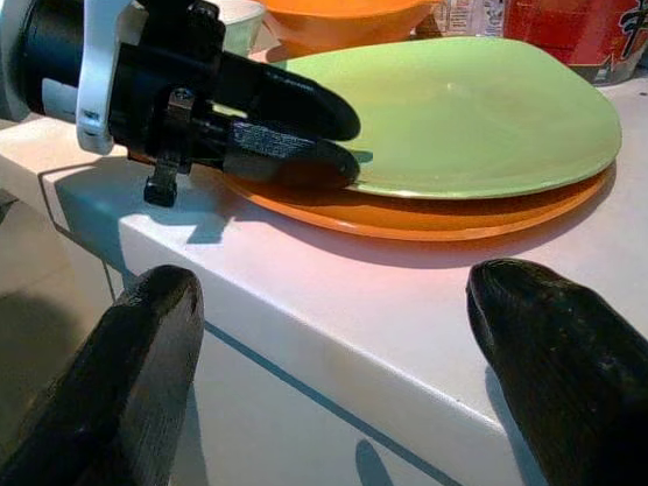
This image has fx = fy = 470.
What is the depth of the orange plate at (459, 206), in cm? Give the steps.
Physical size ≈ 13.1 cm
Endpoints: (272, 210), (581, 204)
Apparent size = √((581 - 272)² + (210 - 204)²) = 309 px
Distance from the camera = focal length · physical size / apparent size = 470 · 13.1 / 309 = 19.9 cm
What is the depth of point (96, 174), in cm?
29.0
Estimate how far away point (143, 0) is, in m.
0.162
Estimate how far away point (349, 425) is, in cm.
21.0
